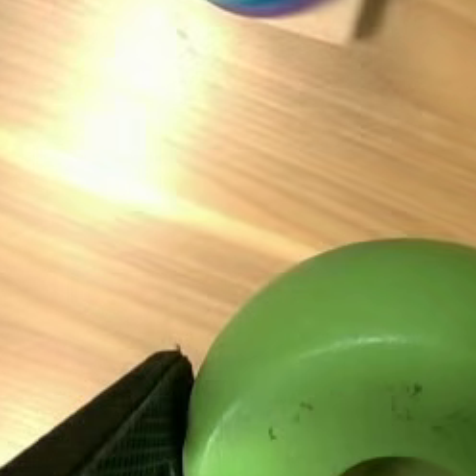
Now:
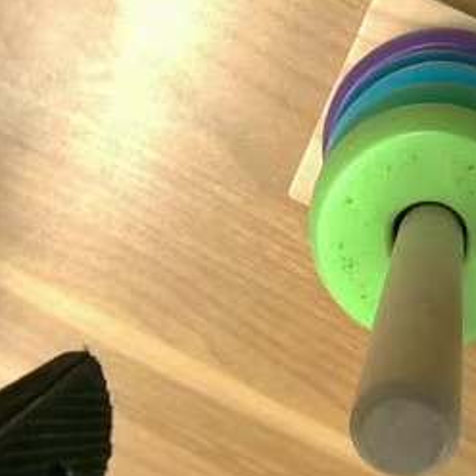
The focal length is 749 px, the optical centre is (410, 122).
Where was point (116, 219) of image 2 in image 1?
[14, 45]
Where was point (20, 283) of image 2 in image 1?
out of view
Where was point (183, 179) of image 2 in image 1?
out of view
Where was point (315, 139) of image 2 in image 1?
out of view
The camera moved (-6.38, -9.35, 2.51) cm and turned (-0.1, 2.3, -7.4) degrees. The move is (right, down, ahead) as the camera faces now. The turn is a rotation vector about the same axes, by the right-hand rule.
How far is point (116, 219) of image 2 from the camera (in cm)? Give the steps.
Match in image 1: (14, 45)
Lens distortion: small
Corrected for the turn = (14, 45) rotated by (0.1, -2.3, 7.4) degrees = (-12, -12)
Shift in y = -12 - 219 = -231 px
Pixels from centre = -12 - 122 = -134 px
Depth = (focal length · move down - pixels from centre · move ahead) / shift = (749 · (-9.35) - (-134) · 2.51) / (-231) = (-7003.15 - (-336.34)) / (-231) = -6666.81 / (-231) = 28.9 cm
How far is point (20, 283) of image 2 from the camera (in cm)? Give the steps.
Match in image 1: out of view, so can't triangulate
Estimated depth ≈ 29.4 cm
